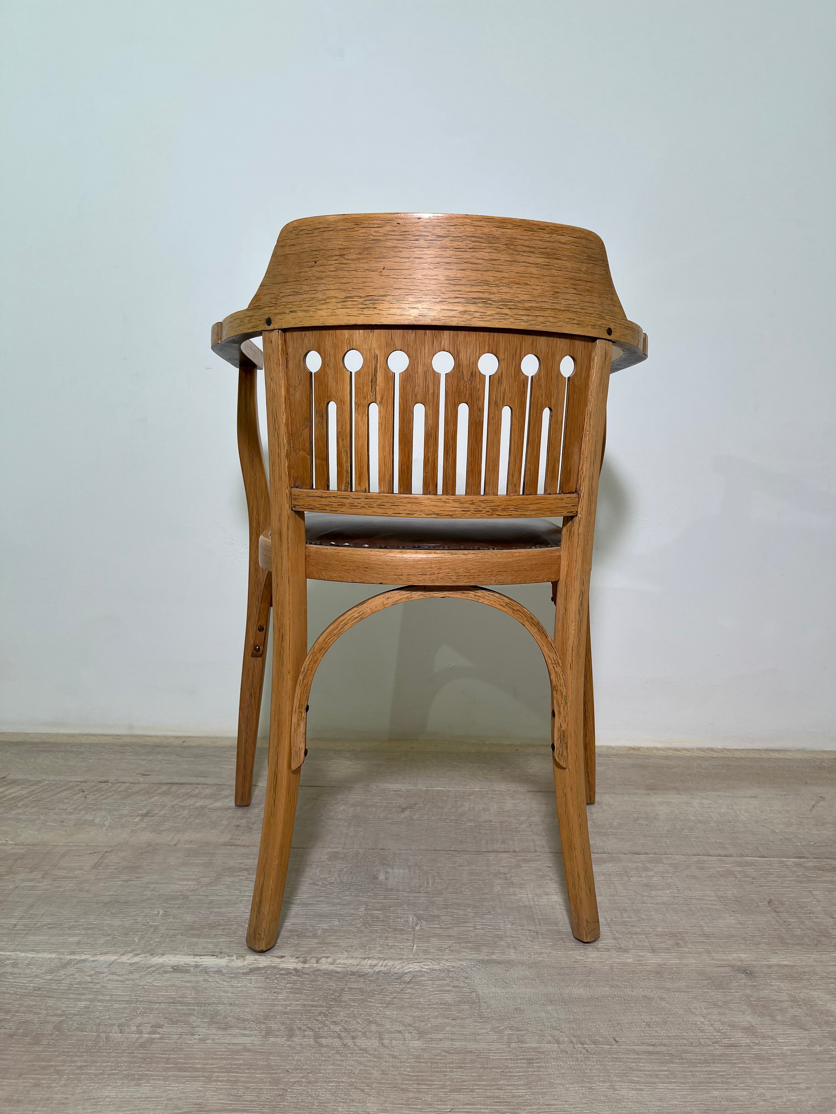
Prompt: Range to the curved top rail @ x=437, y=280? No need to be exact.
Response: 101 centimeters.

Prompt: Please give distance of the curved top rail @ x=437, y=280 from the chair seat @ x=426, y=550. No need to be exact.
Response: 31 centimeters.

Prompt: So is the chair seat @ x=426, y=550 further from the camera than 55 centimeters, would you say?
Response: Yep.

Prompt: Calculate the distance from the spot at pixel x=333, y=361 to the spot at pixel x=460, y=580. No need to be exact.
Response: 29 centimeters.

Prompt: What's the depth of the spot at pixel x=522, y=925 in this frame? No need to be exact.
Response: 120 centimeters.

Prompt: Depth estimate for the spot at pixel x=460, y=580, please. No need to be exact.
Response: 110 centimeters.

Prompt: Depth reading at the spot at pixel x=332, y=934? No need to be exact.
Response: 117 centimeters.

